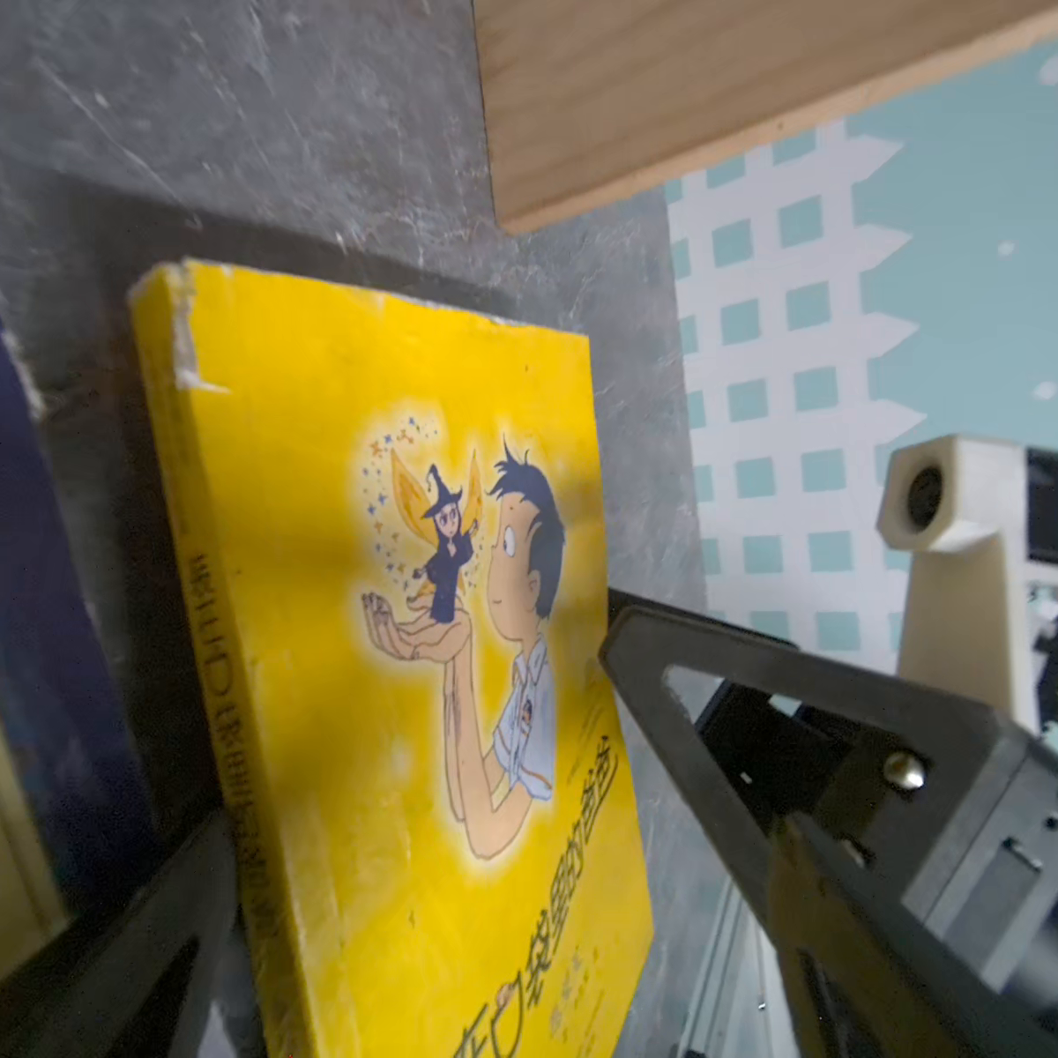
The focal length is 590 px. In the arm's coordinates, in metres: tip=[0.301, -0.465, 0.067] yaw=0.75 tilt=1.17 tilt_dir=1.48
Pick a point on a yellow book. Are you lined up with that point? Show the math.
Yellow book: pixel (376, 431)
Where the gripper would land if lowered straight down: (372, 829)
Gap right in the image ≈ -0.006 m
Gap up in the image ≈ 0.068 m
Image right, in the arm's axes = (cos(yaw), sin(yaw)) = (cos(0.75), sin(0.75)) = (0.732, 0.682)
Image up, in the arm's axes = (-sin(yaw), cos(yaw)) = (-0.682, 0.732)
Move = gap right × image right + gap up × image up = -0.006 × (0.732, 0.682) + 0.068 × (-0.682, 0.732) = (-0.051, 0.046) m
New position = tip + move = (0.301, -0.465) + (-0.051, 0.046) = (0.250, -0.419) m
Length of the move = √((-0.051)² + 0.046²) = 0.069 m
Lined up (within 0.02 m)? 0.069 ≥ 0.02, so no
